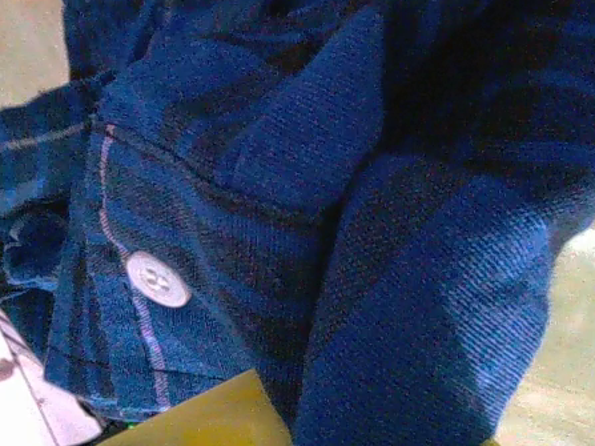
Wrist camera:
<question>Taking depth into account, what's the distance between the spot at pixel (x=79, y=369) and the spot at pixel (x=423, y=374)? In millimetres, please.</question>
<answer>roughly 112 millimetres</answer>
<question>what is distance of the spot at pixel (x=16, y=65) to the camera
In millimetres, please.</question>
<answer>It's 316 millimetres away.</answer>
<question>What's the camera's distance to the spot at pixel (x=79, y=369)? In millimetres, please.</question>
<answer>The depth is 144 millimetres.</answer>
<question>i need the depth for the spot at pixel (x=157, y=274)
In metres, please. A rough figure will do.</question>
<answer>The depth is 0.11 metres.</answer>
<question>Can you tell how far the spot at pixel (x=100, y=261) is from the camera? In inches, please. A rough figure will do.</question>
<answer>It's 5 inches away.</answer>
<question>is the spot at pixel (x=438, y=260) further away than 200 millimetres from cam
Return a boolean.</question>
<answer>False</answer>
